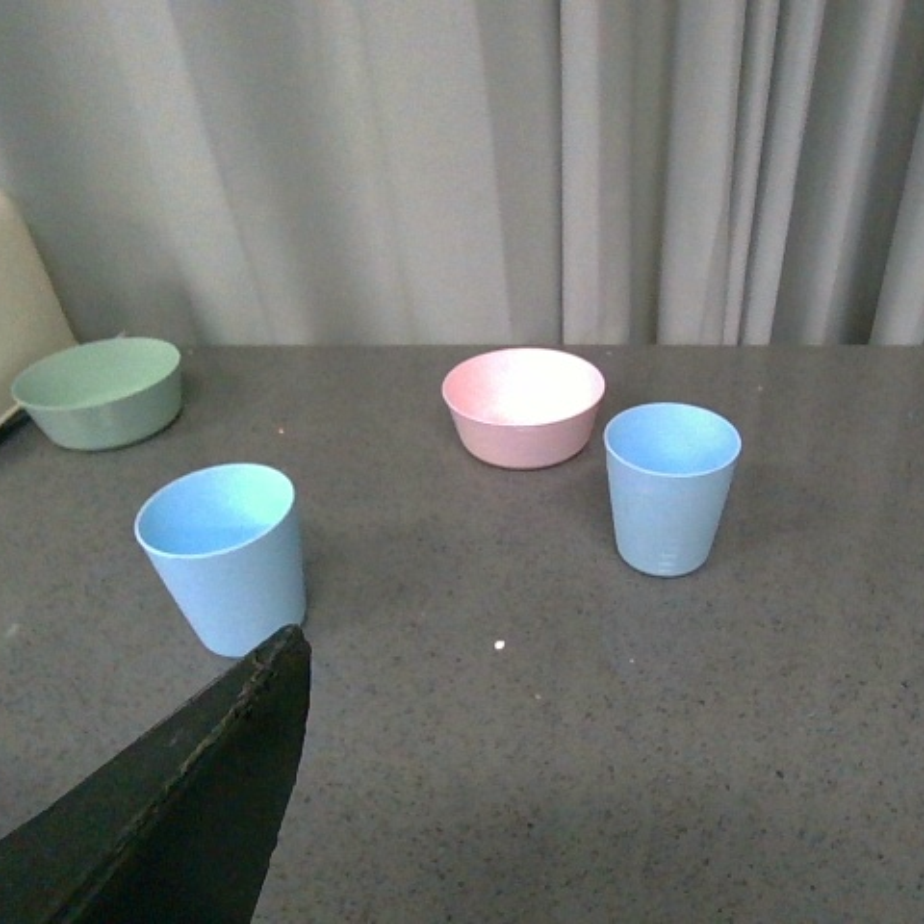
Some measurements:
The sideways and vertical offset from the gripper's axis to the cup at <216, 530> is 19.9 cm left and 17.0 cm down.
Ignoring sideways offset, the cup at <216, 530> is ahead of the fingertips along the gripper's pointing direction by 27.3 cm.
